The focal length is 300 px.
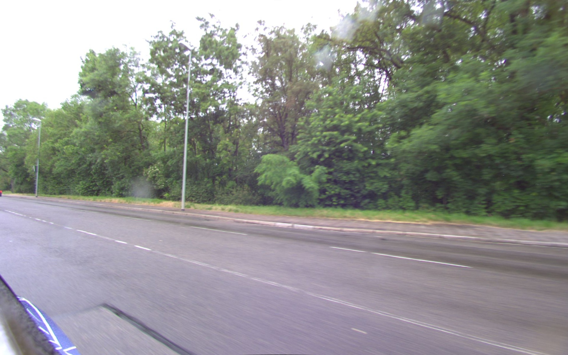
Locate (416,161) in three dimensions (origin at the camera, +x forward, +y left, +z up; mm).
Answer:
(14489, -6723, 691)

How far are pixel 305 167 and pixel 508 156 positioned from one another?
39.4 ft

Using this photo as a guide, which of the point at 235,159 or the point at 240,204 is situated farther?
the point at 235,159

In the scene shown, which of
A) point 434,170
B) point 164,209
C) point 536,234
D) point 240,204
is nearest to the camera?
point 536,234

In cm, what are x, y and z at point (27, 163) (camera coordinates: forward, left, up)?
(4622, 3946, 199)

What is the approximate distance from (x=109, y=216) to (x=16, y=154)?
174 ft

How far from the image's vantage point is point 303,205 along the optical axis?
16.6 m

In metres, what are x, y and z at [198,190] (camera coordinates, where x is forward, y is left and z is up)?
(24.06, 6.59, -1.07)

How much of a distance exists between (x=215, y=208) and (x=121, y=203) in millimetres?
12494

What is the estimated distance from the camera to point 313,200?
53.5 ft

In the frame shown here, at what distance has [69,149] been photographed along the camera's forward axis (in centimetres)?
3449

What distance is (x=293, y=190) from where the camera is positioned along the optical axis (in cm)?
1694

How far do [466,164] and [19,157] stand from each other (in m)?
68.0

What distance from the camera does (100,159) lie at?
28.7 meters

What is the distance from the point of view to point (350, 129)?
16.2 meters

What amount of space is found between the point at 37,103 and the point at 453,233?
68.5 meters

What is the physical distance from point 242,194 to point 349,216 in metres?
9.42

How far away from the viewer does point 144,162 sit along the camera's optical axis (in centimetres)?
2858

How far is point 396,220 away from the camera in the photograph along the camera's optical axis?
1343 cm

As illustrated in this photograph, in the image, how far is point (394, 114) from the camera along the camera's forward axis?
15.9 meters

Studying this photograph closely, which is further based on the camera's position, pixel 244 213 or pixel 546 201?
pixel 244 213

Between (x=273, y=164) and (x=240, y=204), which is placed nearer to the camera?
(x=273, y=164)

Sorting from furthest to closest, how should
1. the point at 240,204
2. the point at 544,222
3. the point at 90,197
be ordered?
the point at 90,197 > the point at 240,204 > the point at 544,222
